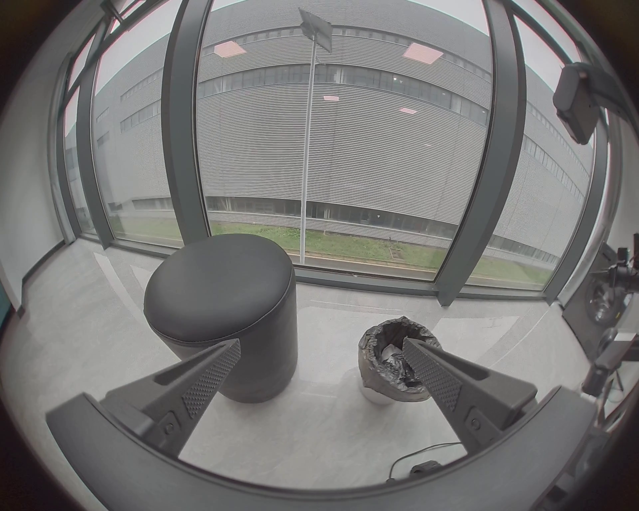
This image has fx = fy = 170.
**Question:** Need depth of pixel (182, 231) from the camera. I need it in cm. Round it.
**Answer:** Approx. 77 cm

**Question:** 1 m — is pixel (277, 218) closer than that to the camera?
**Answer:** Yes

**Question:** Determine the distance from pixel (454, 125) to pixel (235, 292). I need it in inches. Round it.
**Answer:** Approx. 39 in

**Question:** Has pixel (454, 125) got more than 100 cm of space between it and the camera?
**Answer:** No

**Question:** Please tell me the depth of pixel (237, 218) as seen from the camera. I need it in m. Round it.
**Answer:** Approx. 0.88 m

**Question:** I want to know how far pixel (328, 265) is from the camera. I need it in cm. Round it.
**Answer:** Approx. 98 cm

